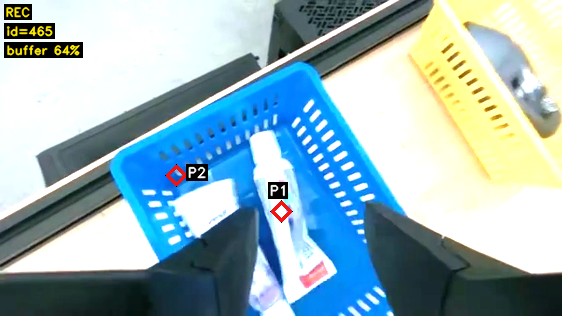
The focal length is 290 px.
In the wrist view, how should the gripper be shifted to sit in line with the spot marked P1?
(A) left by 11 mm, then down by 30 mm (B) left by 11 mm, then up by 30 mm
(A) left by 11 mm, then down by 30 mm
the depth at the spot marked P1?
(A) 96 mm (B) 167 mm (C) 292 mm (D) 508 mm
(B) 167 mm
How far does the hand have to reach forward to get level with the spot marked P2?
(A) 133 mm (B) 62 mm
(B) 62 mm
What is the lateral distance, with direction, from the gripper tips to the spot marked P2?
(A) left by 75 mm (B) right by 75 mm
(A) left by 75 mm
